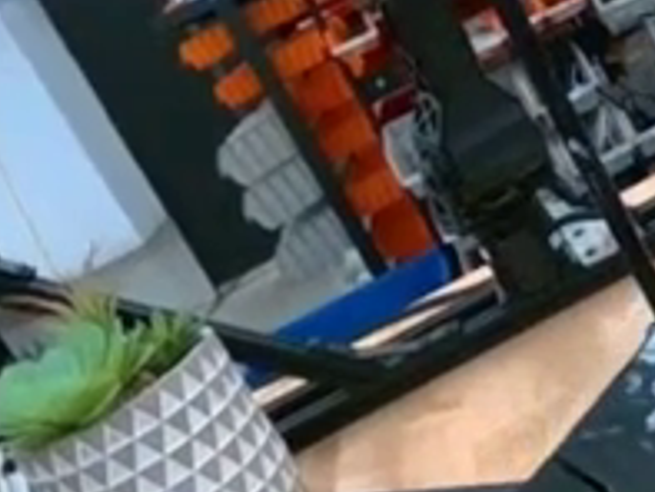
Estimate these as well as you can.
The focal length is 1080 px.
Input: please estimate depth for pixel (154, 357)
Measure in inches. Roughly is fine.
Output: Somewhere near 27 inches.
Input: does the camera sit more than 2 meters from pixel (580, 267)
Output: No
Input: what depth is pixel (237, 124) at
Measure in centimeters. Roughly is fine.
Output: Looks like 318 centimeters.
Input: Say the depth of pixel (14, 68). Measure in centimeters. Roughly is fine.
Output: That's 485 centimeters.
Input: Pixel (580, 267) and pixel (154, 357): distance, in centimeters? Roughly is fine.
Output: Roughly 30 centimeters.
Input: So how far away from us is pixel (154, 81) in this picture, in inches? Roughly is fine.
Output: Maybe 177 inches.
